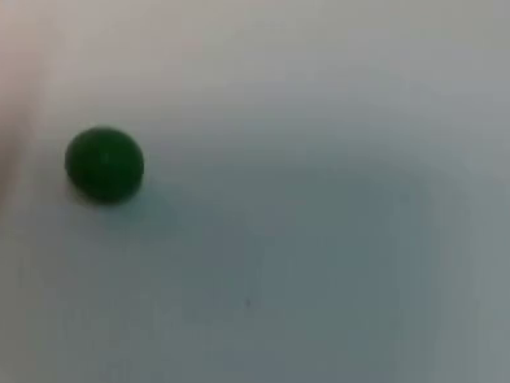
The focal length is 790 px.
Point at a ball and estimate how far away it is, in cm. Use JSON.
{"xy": [105, 165], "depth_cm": 44.6}
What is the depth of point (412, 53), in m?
0.561
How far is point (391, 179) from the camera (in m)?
0.494
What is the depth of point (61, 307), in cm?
43.2
